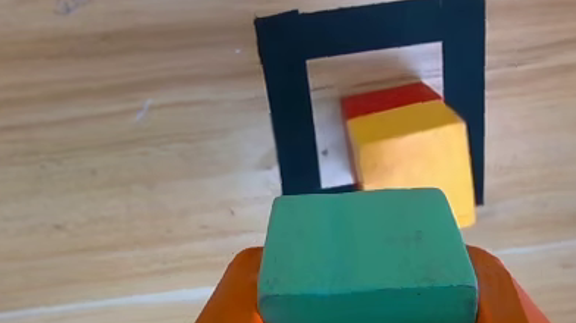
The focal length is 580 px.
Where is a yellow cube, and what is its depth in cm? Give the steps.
Pixel: (410, 146)
Opposite edges: (358, 179), (470, 160)
Size in pixels = sqrt((470 - 358)^2 + (179 - 160)^2) = 114 px
Physical size ≈ 4.0 cm
Distance from the camera = focal length * physical size / size in pixels = 580 * 4.0 / 114 = 20.4 cm
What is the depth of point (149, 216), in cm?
29.0
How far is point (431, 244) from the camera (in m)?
0.12
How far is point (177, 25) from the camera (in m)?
0.25
